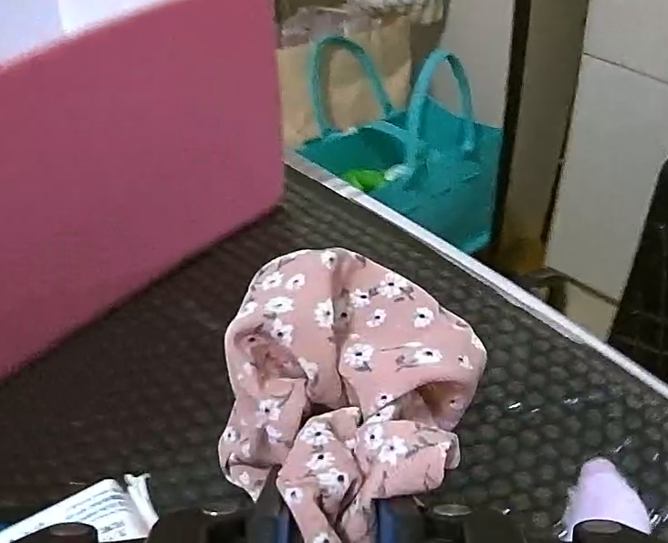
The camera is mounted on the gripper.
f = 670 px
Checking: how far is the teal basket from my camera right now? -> 91.5 centimetres
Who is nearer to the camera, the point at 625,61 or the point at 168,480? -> The point at 168,480
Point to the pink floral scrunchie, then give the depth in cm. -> 352,382, 13.7 centimetres
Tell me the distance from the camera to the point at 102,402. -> 22.3 centimetres
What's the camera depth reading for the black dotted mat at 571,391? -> 22.0 centimetres
